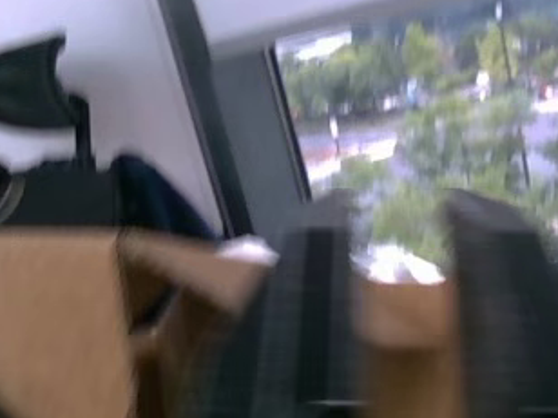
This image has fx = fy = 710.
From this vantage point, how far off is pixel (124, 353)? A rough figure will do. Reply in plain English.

That's 0.15 m.

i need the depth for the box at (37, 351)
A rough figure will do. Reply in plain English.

The depth is 0.17 m.

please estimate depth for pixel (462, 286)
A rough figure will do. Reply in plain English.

Its depth is about 0.08 m.

